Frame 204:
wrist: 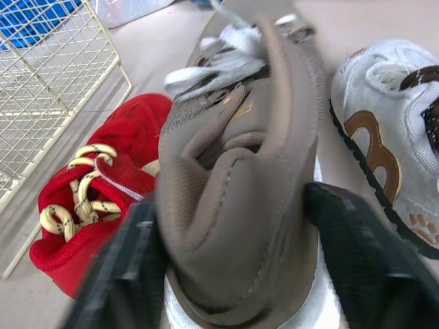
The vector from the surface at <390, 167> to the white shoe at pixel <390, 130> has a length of 19 mm.
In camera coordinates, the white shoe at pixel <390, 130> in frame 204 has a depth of 137 mm.
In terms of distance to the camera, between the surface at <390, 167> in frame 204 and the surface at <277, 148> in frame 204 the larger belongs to the surface at <390, 167> in frame 204.
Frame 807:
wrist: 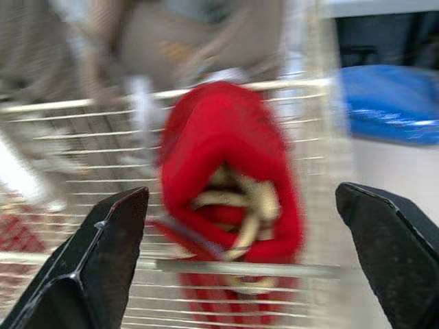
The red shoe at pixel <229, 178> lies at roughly 109 mm from the camera.
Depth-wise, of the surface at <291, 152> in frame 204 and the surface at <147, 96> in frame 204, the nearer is the surface at <291, 152> in frame 204.
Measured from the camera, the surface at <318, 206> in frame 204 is 81 mm away.
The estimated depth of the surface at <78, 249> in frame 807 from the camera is 62 mm.
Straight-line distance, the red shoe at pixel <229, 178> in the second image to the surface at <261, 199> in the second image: 15 mm.
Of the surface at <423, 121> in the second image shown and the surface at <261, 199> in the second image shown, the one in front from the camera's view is the surface at <261, 199> in the second image shown.
